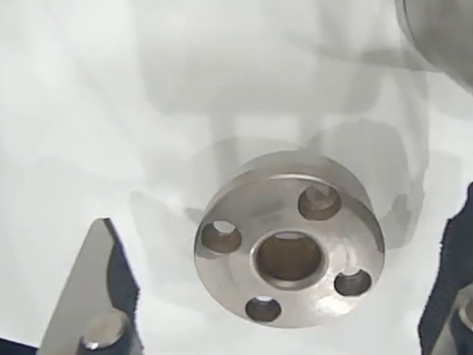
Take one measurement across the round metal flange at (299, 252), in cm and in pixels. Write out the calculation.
Physical size ≈ 5.1 cm
Opposite edges: (228, 181), (354, 307)
Size in the image = sqrt((354 - 228)^2 + (307 - 181)^2) = 178 px
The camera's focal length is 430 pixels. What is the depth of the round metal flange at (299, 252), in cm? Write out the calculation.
Distance from the camera = focal length * physical size / size in the image = 430 * 5.1 / 178 = 12.3 cm
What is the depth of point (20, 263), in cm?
15.6
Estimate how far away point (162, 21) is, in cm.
11.2
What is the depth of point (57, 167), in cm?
13.5
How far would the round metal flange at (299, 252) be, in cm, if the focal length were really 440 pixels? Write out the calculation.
Distance from the camera = focal length * physical size / size in the image = 440 * 5.1 / 178 = 12.6 cm
